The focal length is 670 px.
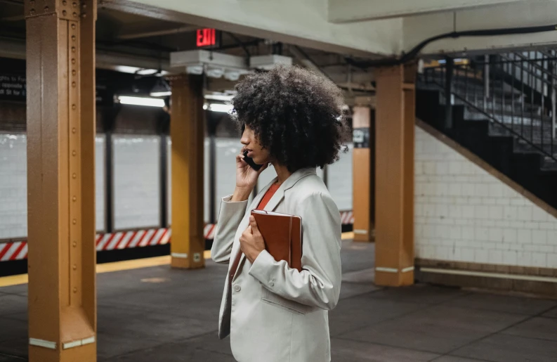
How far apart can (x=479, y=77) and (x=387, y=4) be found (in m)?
7.33

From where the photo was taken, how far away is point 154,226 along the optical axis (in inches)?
554

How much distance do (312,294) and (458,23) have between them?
7965mm

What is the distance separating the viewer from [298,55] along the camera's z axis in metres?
11.5

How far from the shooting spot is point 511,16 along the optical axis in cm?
895

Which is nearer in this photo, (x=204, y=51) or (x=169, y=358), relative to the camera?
(x=169, y=358)

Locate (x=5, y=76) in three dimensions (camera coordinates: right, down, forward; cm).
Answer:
(-381, -145, 938)

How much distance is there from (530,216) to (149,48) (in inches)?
256

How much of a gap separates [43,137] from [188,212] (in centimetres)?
668

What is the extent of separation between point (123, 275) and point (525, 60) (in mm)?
7369

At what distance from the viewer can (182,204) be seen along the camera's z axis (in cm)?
1240

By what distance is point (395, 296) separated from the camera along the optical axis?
9453 mm

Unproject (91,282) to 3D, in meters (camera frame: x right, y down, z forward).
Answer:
(-1.64, 0.89, 5.89)

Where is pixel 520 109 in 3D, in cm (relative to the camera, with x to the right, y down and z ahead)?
(475, -141, 1321)

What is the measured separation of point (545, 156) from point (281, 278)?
9.85 m

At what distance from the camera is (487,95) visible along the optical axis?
11484 mm

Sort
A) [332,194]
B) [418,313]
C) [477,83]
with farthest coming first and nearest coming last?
[332,194]
[477,83]
[418,313]

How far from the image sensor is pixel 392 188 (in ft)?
33.5

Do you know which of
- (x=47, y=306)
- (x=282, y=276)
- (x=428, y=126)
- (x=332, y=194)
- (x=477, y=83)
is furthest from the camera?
(x=332, y=194)

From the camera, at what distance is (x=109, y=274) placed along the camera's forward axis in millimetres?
11719

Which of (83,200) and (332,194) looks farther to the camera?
(332,194)

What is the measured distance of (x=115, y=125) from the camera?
43.4 ft

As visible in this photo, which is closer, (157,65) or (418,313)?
(418,313)
